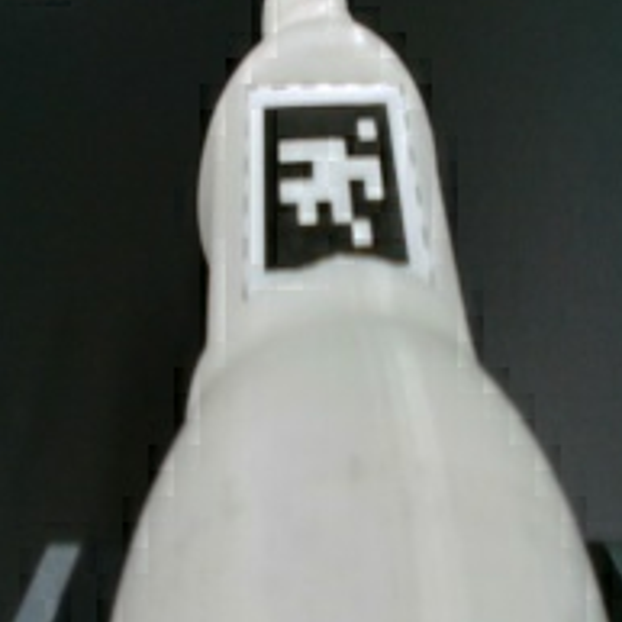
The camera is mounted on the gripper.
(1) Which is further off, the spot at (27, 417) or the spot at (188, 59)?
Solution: spot at (188, 59)
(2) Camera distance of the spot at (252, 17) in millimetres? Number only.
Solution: 144
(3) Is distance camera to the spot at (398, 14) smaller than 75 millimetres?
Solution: No.
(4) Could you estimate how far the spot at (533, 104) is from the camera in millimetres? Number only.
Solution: 142
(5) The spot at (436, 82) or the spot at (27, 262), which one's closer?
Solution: spot at (27, 262)
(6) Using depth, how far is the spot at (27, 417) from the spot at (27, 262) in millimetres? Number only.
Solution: 22
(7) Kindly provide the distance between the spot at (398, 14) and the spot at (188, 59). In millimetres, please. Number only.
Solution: 60
